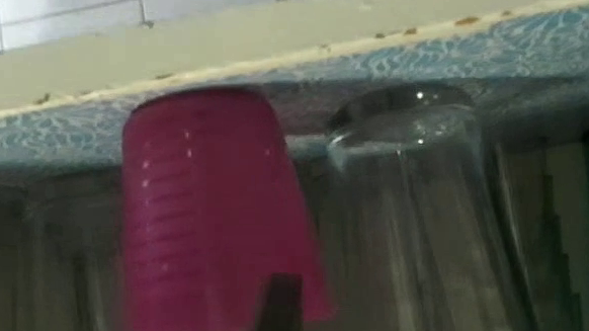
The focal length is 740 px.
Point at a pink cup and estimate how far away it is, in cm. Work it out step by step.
Location: (209, 227)
Edges: (123, 247), (305, 206)
Size in pixels = sqrt((305 - 123)**2 + (247 - 206)**2) = 187 px
True size ~ 6.5 cm
Distance from the camera = focal length * true size / size in pixels = 740 * 6.5 / 187 = 25.7 cm
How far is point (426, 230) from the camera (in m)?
0.301
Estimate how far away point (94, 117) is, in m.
0.263
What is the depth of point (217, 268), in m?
0.241
